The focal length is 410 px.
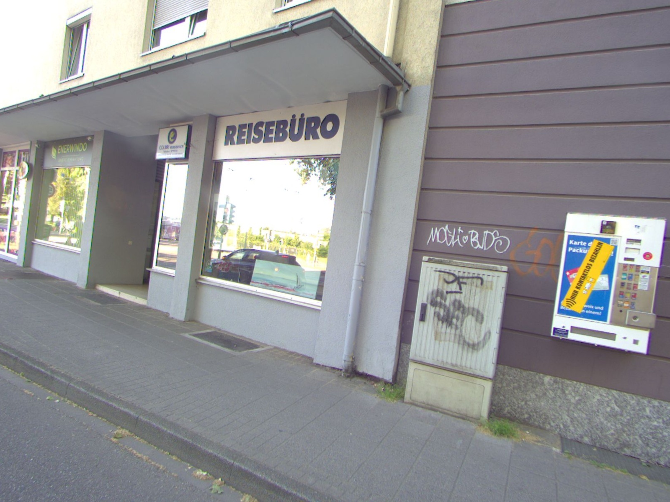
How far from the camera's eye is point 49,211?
35.1ft

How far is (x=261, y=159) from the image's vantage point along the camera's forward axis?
19.4 feet

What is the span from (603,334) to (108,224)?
8700 mm

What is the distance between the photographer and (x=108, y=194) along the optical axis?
849 cm

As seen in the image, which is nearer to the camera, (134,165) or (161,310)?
(161,310)

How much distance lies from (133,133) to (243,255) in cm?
319

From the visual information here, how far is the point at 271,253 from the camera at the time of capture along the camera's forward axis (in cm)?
1048

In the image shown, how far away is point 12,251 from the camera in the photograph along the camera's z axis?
1116 cm

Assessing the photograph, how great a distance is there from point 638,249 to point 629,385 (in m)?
1.10

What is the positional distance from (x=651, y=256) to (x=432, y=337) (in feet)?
5.96

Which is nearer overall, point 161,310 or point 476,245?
point 476,245

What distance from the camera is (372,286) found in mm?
4551

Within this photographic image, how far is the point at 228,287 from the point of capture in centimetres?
605

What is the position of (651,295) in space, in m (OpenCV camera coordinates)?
(2.46, 0.33, 3.30)

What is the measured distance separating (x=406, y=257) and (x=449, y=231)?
490 mm

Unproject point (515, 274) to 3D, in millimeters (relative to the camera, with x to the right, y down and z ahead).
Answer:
(1696, 215, 3950)

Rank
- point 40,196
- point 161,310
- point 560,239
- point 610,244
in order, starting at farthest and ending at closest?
point 40,196 > point 161,310 > point 560,239 > point 610,244

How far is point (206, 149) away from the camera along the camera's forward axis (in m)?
6.43

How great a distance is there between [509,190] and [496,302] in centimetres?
107

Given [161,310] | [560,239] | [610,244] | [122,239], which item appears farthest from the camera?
[122,239]

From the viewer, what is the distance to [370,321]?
4511mm

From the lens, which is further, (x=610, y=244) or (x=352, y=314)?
(x=352, y=314)

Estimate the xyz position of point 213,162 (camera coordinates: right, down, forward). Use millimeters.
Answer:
(-1921, -1345, 6503)
